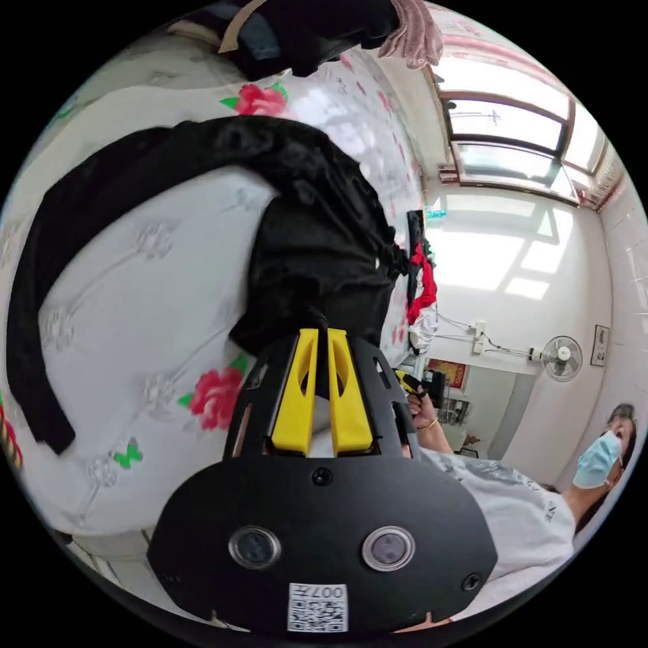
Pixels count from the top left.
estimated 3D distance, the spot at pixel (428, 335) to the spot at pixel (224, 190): 1524mm
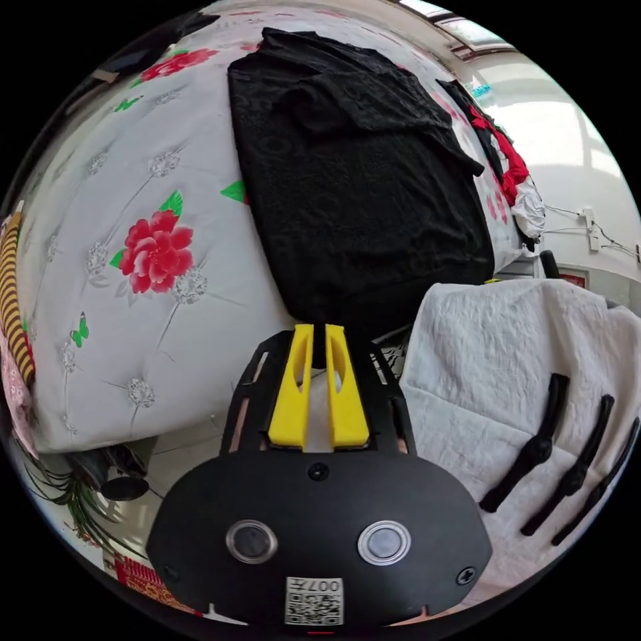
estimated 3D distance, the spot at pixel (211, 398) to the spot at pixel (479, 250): 601mm
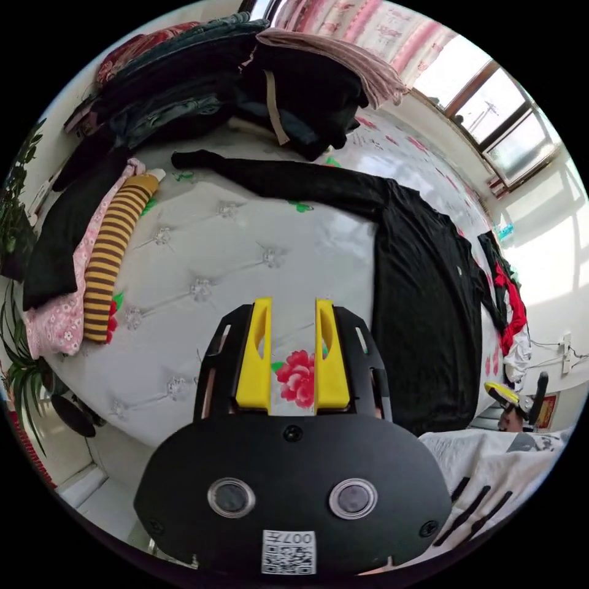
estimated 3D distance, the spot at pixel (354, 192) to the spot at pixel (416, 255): 236mm
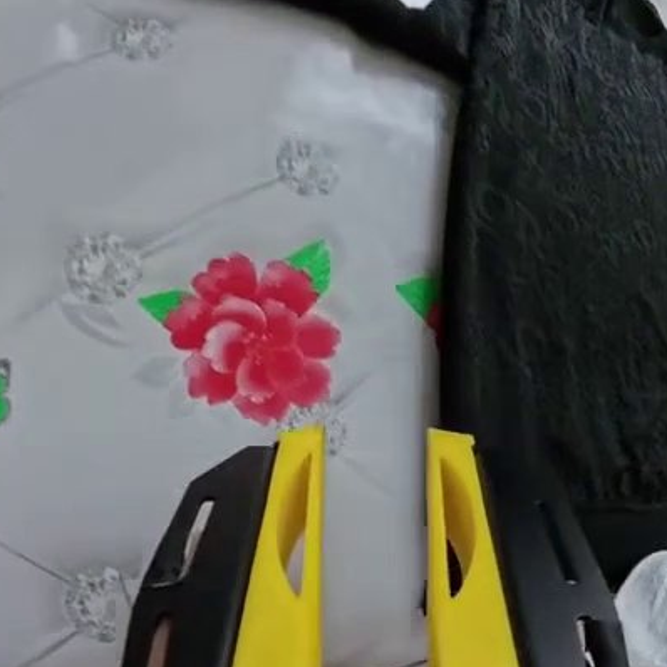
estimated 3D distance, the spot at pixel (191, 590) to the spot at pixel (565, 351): 348mm
